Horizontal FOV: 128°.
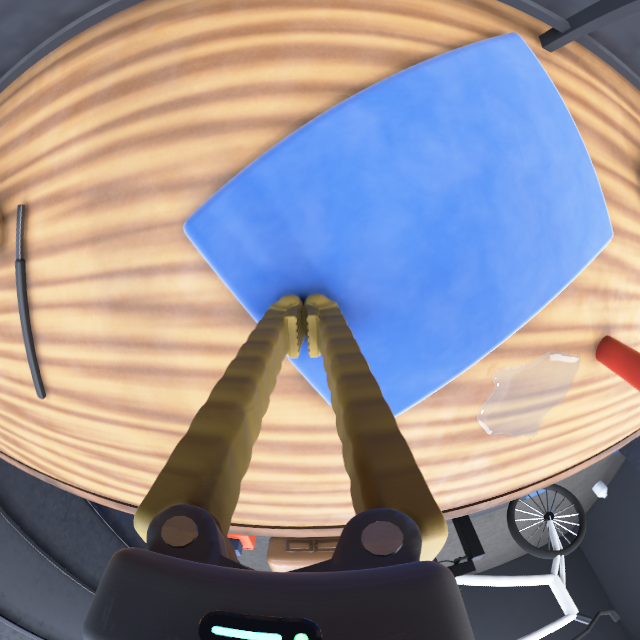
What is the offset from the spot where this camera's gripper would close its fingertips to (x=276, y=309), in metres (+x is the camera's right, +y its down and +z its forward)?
(-0.020, -0.008, -0.019)

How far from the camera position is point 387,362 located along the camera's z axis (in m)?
0.26

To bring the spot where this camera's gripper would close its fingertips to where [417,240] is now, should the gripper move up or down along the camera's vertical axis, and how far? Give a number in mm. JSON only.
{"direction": "up", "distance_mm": 66}

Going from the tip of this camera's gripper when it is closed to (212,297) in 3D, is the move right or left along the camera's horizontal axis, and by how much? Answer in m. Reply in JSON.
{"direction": "left", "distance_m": 0.087}

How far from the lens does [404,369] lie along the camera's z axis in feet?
0.86

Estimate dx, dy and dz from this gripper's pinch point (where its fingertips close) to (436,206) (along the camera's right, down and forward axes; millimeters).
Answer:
(109, -94, -22)

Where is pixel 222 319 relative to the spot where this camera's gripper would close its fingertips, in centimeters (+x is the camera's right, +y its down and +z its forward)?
(-7.9, -0.1, 2.7)

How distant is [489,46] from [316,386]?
1.275 ft

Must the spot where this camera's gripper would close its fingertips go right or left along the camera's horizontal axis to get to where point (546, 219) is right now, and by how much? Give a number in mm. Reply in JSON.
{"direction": "right", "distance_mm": 240}

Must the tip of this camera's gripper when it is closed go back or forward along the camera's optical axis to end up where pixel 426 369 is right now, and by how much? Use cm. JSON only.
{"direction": "forward", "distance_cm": 2.9}

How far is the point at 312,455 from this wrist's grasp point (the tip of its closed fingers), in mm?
185

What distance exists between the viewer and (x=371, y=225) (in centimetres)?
21.7

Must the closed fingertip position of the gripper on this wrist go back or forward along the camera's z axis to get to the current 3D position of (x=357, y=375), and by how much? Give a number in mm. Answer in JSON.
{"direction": "back", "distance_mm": 111}

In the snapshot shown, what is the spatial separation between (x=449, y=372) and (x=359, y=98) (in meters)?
0.26

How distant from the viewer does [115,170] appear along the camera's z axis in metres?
0.20

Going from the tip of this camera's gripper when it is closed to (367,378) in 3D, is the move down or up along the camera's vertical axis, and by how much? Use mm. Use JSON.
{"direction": "down", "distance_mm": 24}

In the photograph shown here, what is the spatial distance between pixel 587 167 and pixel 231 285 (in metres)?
0.41

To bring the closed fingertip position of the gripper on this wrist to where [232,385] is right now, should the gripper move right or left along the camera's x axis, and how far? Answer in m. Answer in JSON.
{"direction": "left", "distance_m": 0.024}

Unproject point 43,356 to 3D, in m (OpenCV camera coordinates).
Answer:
(-0.396, 0.052, 0.272)

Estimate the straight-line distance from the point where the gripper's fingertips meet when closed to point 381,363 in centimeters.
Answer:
8.4
